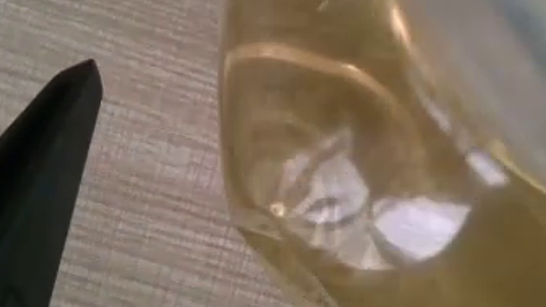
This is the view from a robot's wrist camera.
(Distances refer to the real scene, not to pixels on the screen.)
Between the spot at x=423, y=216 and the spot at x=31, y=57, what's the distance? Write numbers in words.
Fourteen centimetres.

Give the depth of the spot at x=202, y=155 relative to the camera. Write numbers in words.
Seventeen centimetres.

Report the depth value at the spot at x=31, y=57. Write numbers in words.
Seventeen centimetres.

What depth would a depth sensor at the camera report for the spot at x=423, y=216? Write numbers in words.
Eighteen centimetres.

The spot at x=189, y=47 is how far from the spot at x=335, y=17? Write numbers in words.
Five centimetres.

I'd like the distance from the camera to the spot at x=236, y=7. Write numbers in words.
Seventeen centimetres.

